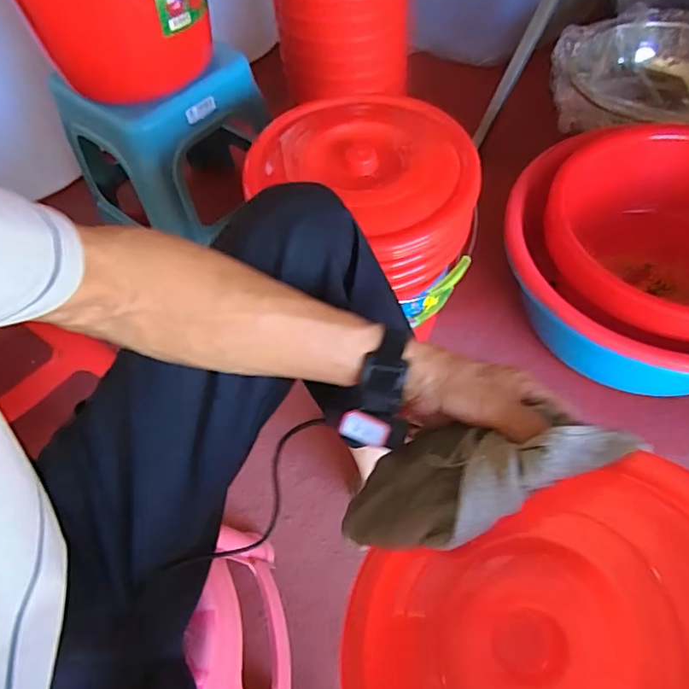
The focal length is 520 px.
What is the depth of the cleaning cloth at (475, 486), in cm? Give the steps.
Opposite edges: (342, 532), (644, 445)
Actual size ≈ 25.3 cm
Apparent size = sqrt((644 - 342)^2 + (532 - 445)^2) = 314 px
Depth = focal length * actual size / apparent size = 520 * 25.3 / 314 = 41.9 cm
